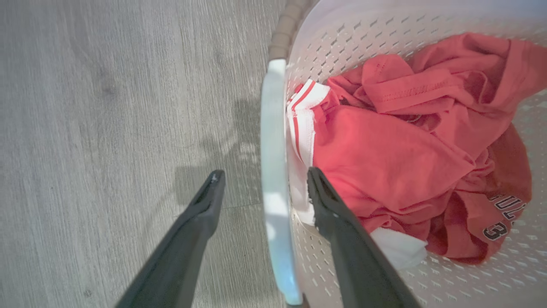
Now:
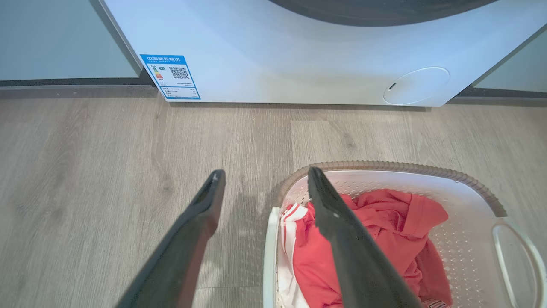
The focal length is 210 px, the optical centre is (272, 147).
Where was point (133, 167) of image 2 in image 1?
[49, 67]
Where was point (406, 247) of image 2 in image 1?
[483, 129]
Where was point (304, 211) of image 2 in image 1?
[323, 90]
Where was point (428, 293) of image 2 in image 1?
[497, 188]
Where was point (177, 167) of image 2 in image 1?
[113, 54]
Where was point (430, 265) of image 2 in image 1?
[505, 151]
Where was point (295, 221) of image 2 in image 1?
[311, 109]
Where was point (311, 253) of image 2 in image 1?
[339, 154]
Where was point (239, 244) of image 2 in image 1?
[231, 153]
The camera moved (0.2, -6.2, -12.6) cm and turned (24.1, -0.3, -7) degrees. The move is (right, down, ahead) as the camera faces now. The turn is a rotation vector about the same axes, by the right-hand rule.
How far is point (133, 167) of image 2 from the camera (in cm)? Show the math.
Match in image 1: (49, 67)
Lens distortion: too large to triangulate
Depth ≈ 39.8 cm
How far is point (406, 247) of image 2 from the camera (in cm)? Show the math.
Match in image 1: (483, 129)
Lens distortion: too large to triangulate
Depth ≈ 30.0 cm
